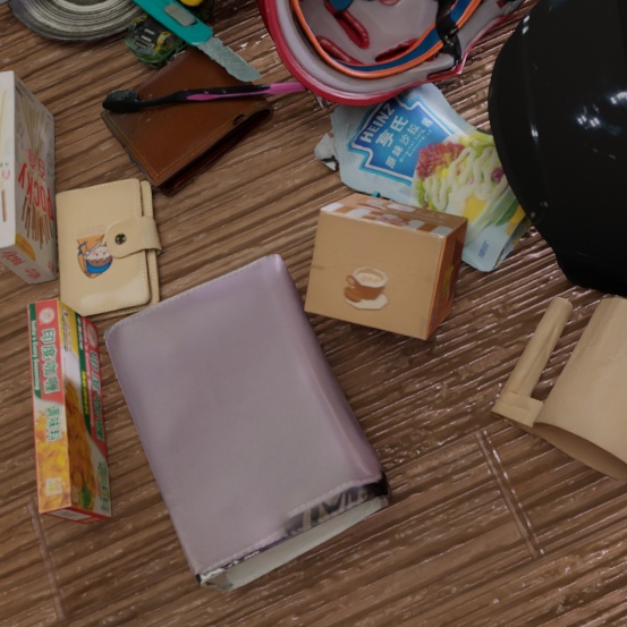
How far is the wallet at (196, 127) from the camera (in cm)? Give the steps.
Edge pixels: (136, 164), (241, 80)
Real span parallel to the image plane ≈ 11.5 cm
Span in pixels = sqrt((241 - 136)^2 + (164 - 80)^2) = 134 px
Focal length ≈ 1040 px
Distance = focal length * real span / span in pixels = 1040 * 11.5 / 134 = 89.3 cm
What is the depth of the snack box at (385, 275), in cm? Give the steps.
Edge pixels: (312, 249), (456, 281)
Real span parallel to the image plane ≈ 10.9 cm
Span in pixels = sqrt((456 - 312)^2 + (281 - 249)^2) = 148 px
Distance = focal length * real span / span in pixels = 1040 * 10.9 / 148 = 76.6 cm
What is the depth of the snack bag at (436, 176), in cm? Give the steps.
Edge pixels: (336, 107), (526, 231)
Real span parallel to the image plane ≈ 18.2 cm
Span in pixels = sqrt((526 - 336)^2 + (231 - 107)^2) = 227 px
Distance = focal length * real span / span in pixels = 1040 * 18.2 / 227 = 83.4 cm
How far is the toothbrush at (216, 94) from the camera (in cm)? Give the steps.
Edge pixels: (103, 101), (305, 91)
Real span parallel to the image plane ≈ 16.9 cm
Span in pixels = sqrt((305 - 103)^2 + (101 - 91)^2) = 202 px
Distance = focal length * real span / span in pixels = 1040 * 16.9 / 202 = 87.0 cm
